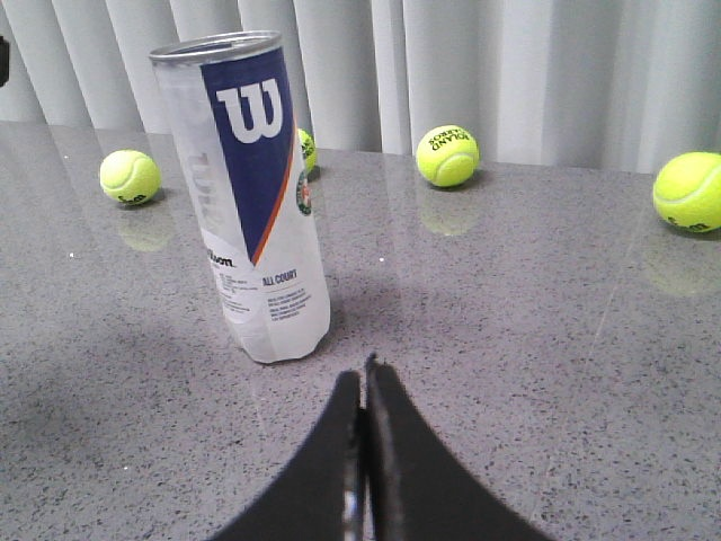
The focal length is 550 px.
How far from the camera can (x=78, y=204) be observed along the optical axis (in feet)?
2.333

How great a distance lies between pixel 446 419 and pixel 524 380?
59 mm

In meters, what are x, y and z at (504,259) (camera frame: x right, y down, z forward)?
(0.126, 0.002, 0.475)

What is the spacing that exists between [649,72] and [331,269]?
15.13 inches

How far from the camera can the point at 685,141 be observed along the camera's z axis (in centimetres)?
57.3

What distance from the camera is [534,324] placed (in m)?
0.394

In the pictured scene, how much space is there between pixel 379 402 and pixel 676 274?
41.0cm

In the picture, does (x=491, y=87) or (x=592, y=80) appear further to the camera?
(x=491, y=87)

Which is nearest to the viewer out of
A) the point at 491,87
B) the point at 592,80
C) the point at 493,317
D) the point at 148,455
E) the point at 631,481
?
the point at 631,481

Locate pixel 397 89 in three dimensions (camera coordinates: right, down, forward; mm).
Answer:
(51, -213, 706)

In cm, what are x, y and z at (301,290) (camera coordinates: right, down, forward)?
(-3.6, 2.1, 36.4)

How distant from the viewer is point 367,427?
9.0 centimetres

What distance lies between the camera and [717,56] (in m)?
0.530

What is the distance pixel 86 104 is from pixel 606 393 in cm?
101.8

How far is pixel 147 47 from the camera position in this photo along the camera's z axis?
2.976ft

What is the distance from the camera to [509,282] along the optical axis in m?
0.443

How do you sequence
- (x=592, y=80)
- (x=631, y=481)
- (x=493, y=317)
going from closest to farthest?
(x=631, y=481) < (x=493, y=317) < (x=592, y=80)

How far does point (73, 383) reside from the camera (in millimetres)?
396

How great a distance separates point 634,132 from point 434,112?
22.9 cm

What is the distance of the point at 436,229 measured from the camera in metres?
0.539

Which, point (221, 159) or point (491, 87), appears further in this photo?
point (491, 87)

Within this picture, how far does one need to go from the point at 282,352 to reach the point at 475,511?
0.323 m

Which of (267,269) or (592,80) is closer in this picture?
(267,269)
